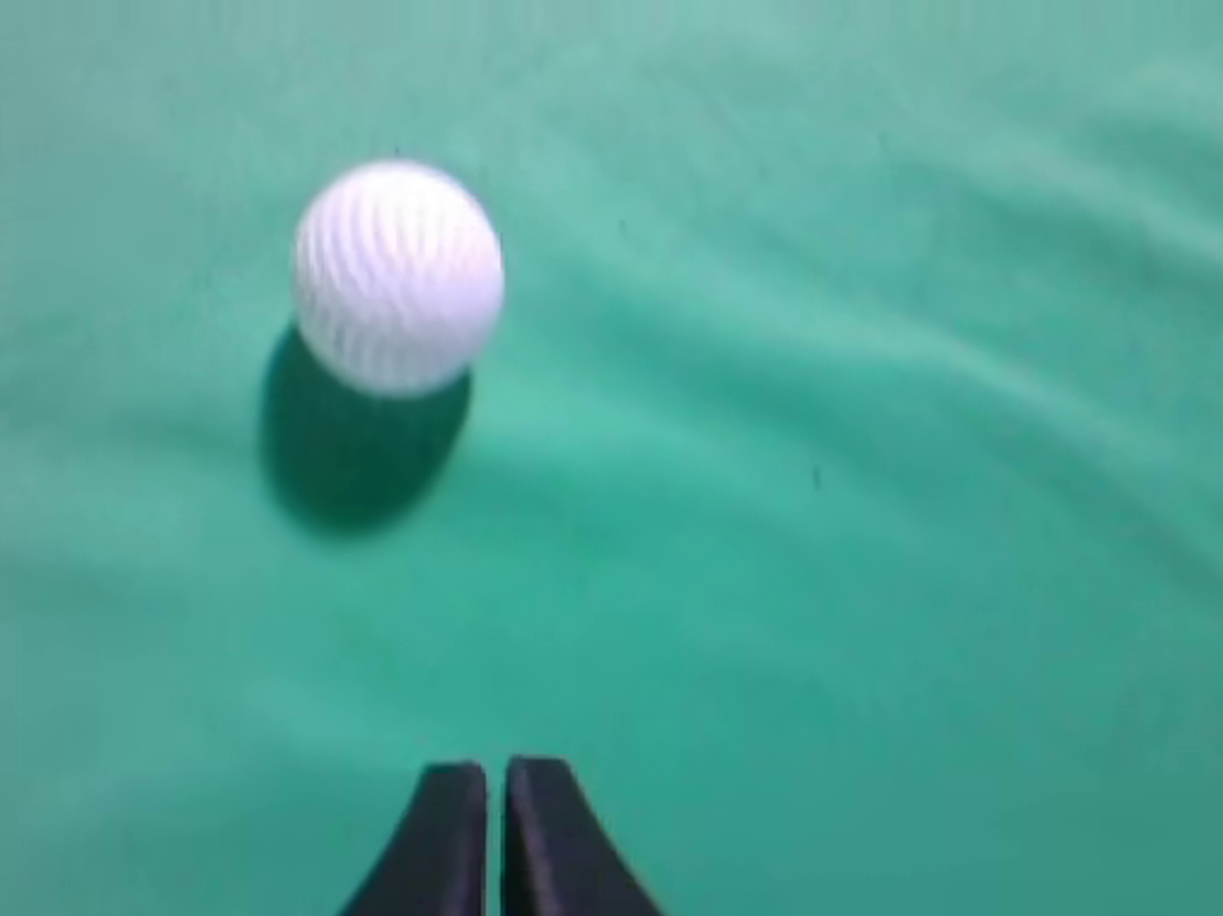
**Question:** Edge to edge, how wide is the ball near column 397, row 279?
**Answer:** I'd estimate 3.7 cm.

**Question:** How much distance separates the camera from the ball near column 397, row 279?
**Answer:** Its depth is about 20.8 cm.

